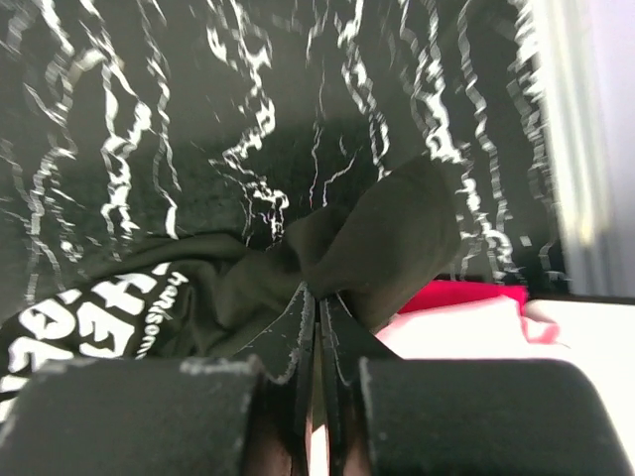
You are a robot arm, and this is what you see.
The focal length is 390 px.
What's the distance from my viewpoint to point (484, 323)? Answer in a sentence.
Measured from the camera, point (484, 323) is 28.0 centimetres away.

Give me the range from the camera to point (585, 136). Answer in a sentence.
The camera is separated from point (585, 136) by 36.1 centimetres.

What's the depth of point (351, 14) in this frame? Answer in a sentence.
The estimated depth of point (351, 14) from the camera is 33.8 centimetres.

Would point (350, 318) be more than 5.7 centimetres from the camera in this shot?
Yes

